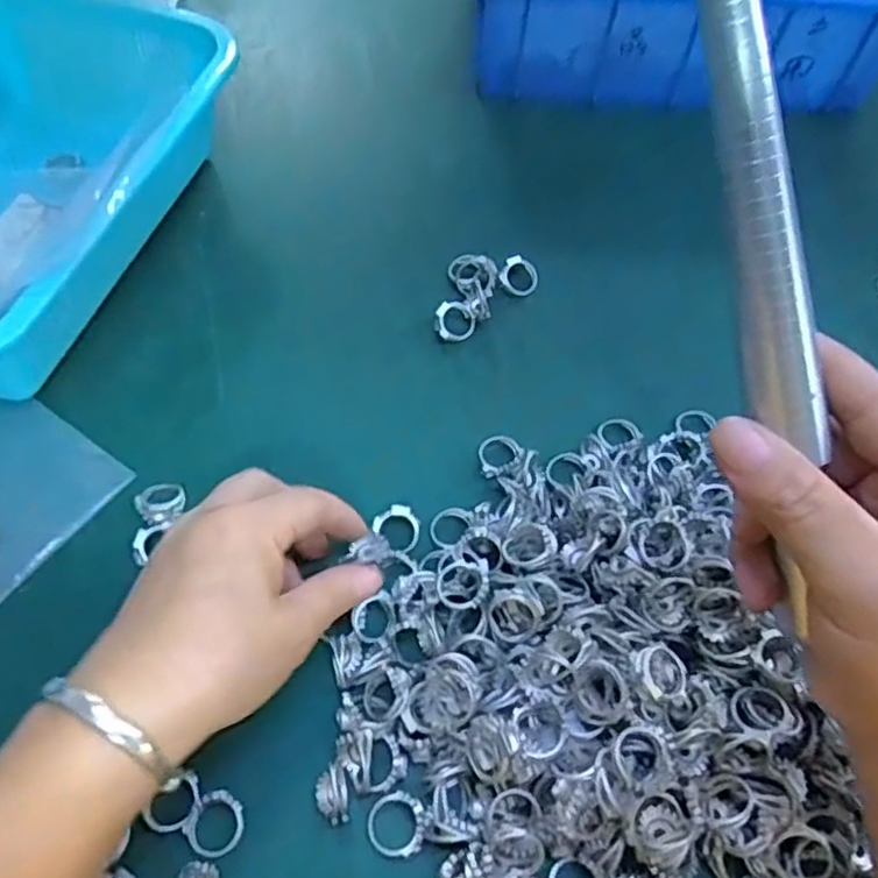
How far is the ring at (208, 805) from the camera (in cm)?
27.8
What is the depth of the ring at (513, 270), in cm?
42.9
